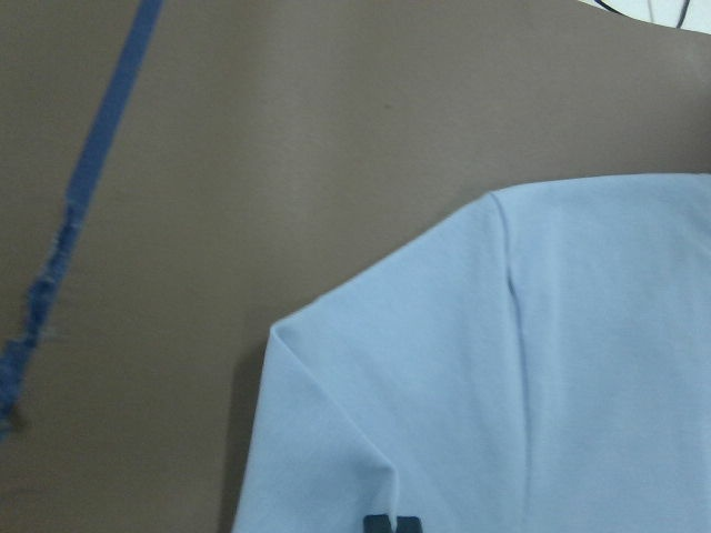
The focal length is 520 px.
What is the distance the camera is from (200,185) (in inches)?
8.66

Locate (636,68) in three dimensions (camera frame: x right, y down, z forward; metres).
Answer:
(0.171, -0.123, 0.315)

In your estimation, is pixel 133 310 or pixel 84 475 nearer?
pixel 84 475

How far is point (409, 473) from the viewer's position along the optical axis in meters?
0.20

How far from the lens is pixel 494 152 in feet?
0.87

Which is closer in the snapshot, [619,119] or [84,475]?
[84,475]

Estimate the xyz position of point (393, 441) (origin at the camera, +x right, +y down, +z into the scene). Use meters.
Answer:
(0.015, 0.068, 0.203)

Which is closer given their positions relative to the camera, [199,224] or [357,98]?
[199,224]

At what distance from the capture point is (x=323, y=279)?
0.22m

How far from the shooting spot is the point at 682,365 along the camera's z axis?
249 millimetres

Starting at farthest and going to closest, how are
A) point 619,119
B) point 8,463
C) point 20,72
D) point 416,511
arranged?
point 619,119 → point 20,72 → point 416,511 → point 8,463

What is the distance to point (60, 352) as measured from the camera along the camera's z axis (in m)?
0.18

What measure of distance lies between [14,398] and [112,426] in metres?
0.03

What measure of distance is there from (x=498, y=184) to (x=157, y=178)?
0.16 metres

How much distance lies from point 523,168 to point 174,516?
0.22 meters

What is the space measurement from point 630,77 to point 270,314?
0.860 ft

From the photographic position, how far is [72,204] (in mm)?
204

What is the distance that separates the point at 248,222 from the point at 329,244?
3.6 cm

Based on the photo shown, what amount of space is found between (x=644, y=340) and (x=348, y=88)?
0.19 meters

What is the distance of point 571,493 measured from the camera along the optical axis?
213mm

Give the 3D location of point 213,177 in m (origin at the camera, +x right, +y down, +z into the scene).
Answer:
(-0.061, -0.040, 0.223)

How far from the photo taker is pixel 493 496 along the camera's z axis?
20.5cm

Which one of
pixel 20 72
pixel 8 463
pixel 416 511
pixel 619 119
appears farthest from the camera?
pixel 619 119
